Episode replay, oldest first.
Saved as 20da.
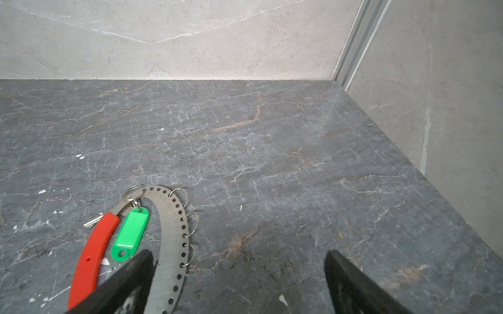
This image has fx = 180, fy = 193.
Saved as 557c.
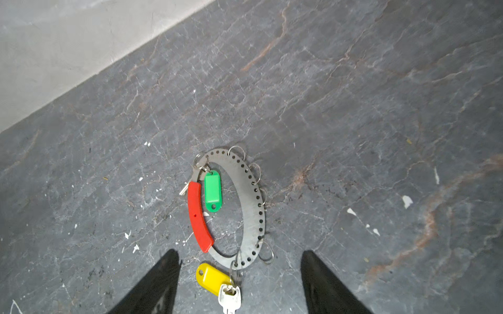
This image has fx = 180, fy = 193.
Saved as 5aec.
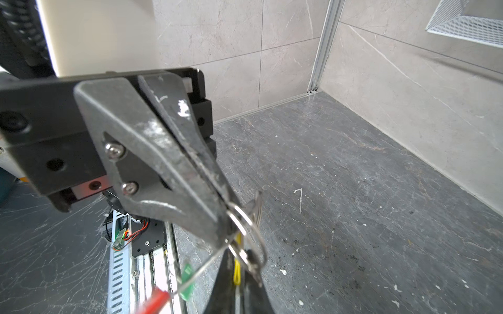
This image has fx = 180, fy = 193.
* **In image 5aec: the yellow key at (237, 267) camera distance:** 76 mm
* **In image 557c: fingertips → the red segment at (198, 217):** 135 mm
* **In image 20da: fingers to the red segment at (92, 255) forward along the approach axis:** 45 mm
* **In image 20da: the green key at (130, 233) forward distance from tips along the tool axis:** 64 mm
